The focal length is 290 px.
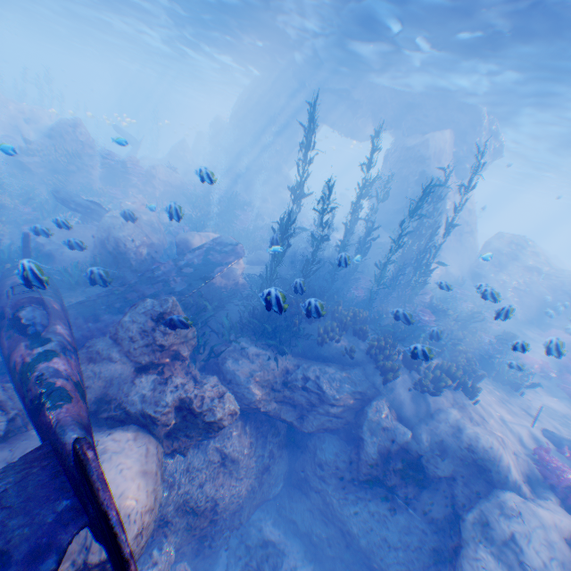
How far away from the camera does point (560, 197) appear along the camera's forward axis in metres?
48.9

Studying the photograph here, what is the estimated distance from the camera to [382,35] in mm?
14219

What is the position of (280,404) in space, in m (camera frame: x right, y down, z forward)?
(-0.15, 3.68, 8.83)

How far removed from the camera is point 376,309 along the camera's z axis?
1405 cm

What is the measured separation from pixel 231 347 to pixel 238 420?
7.23ft

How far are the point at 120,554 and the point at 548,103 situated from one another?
2453 cm

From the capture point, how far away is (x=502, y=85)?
15.6m

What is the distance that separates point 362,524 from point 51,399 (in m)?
9.23

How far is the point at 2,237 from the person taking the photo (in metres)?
13.0

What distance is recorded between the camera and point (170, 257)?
1506 centimetres

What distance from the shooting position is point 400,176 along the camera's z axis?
2070 cm

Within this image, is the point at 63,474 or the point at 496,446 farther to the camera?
the point at 496,446

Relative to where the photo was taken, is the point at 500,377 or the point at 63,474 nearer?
the point at 63,474

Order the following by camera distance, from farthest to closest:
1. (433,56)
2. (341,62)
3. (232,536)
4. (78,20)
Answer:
1. (78,20)
2. (341,62)
3. (433,56)
4. (232,536)

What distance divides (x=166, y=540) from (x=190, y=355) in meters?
4.26

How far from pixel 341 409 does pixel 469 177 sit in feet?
34.8

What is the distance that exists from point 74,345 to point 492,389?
14587 millimetres

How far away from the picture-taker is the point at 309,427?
8773 millimetres

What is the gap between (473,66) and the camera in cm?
1459

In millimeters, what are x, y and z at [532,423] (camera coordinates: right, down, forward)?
(8776, 4904, 10156)

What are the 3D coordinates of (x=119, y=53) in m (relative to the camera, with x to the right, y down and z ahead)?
(-22.21, -31.19, 38.31)

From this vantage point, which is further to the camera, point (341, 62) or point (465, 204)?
point (465, 204)

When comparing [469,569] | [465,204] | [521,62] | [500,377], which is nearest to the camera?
[469,569]
